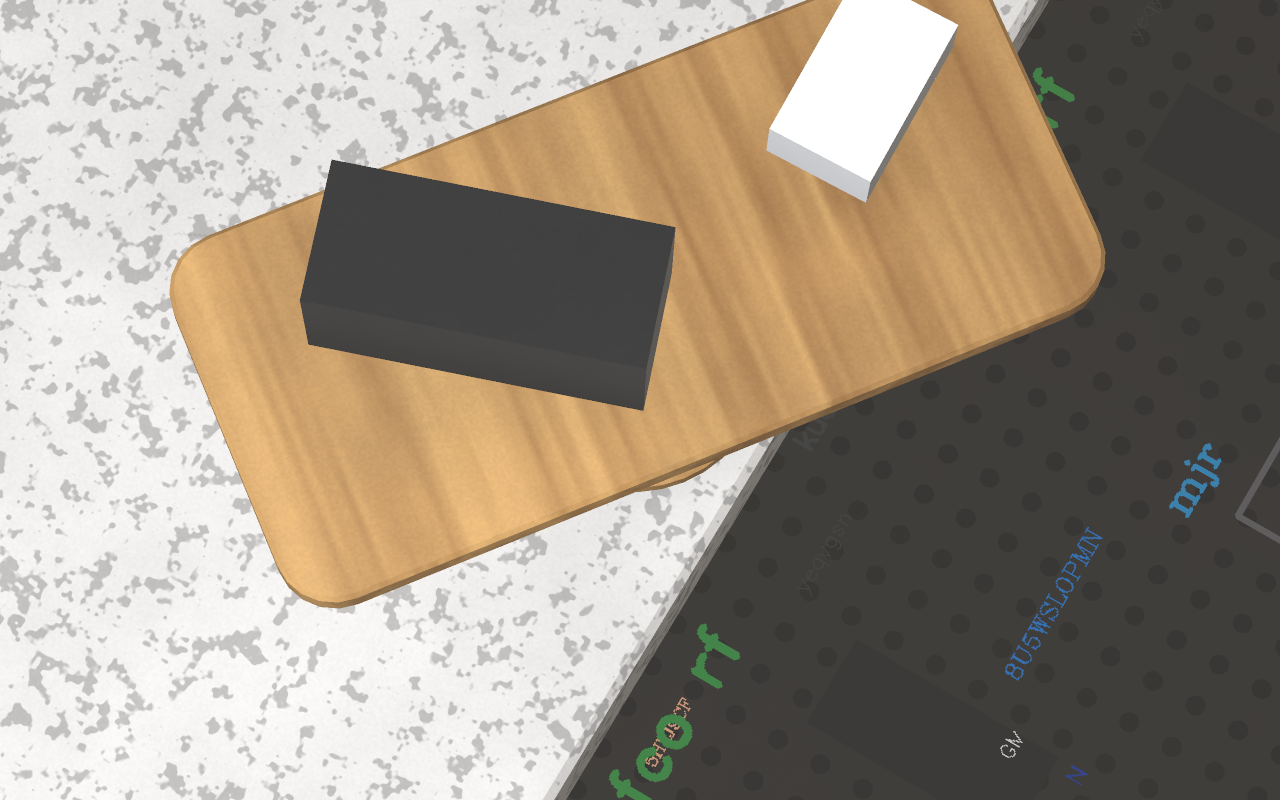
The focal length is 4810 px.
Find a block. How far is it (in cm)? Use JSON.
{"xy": [487, 284], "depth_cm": 96.5}
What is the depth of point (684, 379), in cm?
99.7
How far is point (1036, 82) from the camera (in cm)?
191.8
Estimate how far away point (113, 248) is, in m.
1.083
